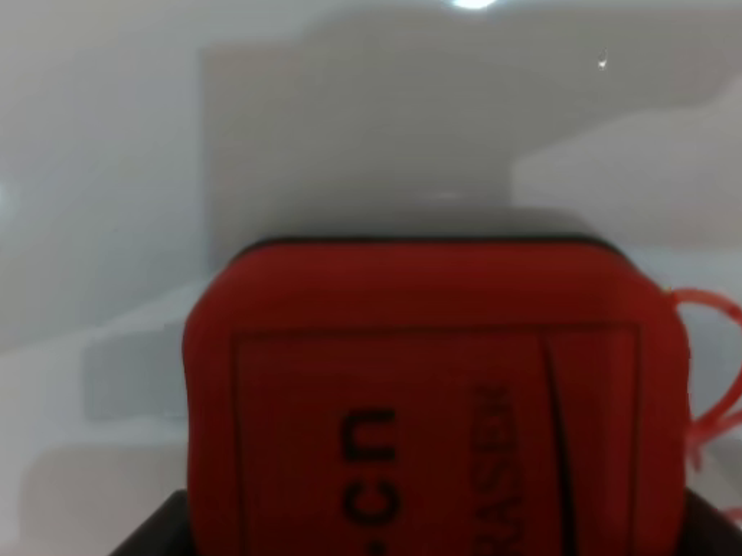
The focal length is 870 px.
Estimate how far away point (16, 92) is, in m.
0.102
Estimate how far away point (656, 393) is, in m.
0.091
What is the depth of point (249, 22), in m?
0.100
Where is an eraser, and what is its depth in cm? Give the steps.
Location: (438, 418)
Opposite edges: (189, 442), (686, 442)
Span in pixels = 686 - 189 = 497 px
Physical span: about 5.1 cm
Distance = focal length * physical span / span in pixels = 870 * 5.1 / 497 = 8.9 cm
